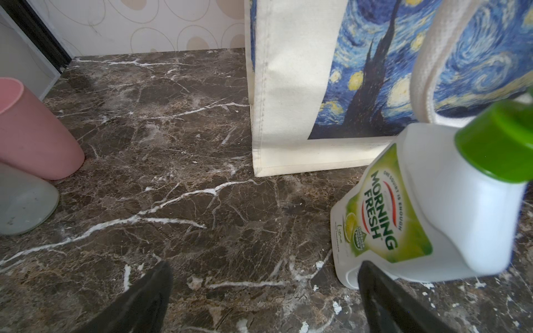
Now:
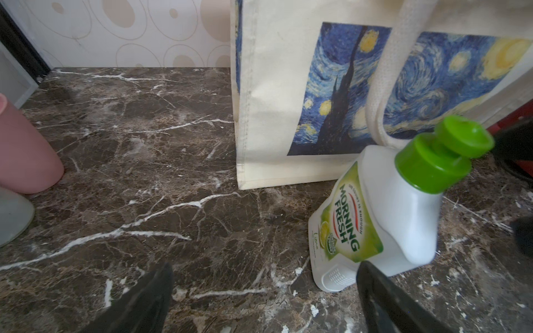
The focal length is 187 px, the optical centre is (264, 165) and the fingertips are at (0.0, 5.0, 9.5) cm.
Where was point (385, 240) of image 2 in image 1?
[436, 240]
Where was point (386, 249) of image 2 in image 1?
[436, 251]
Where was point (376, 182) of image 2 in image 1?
[426, 168]
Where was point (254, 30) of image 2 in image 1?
out of view
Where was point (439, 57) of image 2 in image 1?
[511, 7]
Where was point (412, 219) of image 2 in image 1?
[479, 216]
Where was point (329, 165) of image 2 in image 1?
[355, 149]
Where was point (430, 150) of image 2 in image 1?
[518, 122]
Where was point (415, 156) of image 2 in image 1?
[491, 131]
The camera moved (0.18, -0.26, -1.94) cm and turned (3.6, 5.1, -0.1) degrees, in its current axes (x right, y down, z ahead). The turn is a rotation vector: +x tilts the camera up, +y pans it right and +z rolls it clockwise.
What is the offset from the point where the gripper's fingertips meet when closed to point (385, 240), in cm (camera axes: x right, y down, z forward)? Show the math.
Match in image 1: (436, 240)
Lens distortion: small
With the camera's turn undone = (436, 240) rotated by (-3.6, -5.1, 0.1) degrees = (411, 248)
Parallax in x = 411 - 385 = 26 px
Pixels from centre = 411 - 264 = 147 px
Depth = (focal length * move right - pixels from centre * move ahead) / parallax = (187 * 0.18 - 147 * (-1.94)) / 26 = (33.66 - (-285.18)) / 26 = 318.84 / 26 = 12.3 cm
Right of the camera ≈ 8.0 cm
Down from the camera ≈ 4.6 cm
Offset = (right, down, depth) - fingertips = (8.0, 4.6, 12.3) - (0.0, 5.0, 9.5) = (8.0, -0.4, 2.8) cm
Would the fingertips close on that exact spot? no
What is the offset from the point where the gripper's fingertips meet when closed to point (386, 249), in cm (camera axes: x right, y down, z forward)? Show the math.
Match in image 1: (436, 251)
Lens distortion: small
With the camera's turn undone = (436, 251) rotated by (-3.6, -5.1, 0.1) degrees = (412, 259)
Parallax in x = 412 - 386 = 26 px
Pixels from centre = 412 - 264 = 148 px
Depth = (focal length * move right - pixels from centre * move ahead) / parallax = (187 * 0.18 - 148 * (-1.94)) / 26 = (33.66 - (-287.12)) / 26 = 320.78 / 26 = 12.3 cm
Right of the camera ≈ 8.0 cm
Down from the camera ≈ 5.2 cm
Offset = (right, down, depth) - fingertips = (8.0, 5.2, 12.3) - (0.0, 5.0, 9.5) = (8.0, 0.2, 2.8) cm
Would the fingertips close on that exact spot? no
